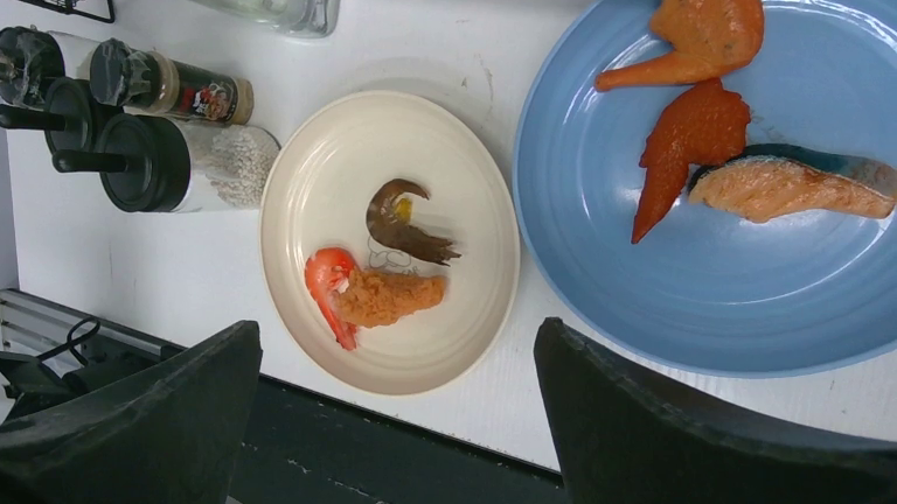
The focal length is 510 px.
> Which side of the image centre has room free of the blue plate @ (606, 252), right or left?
left
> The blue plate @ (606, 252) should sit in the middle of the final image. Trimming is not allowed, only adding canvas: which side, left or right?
right
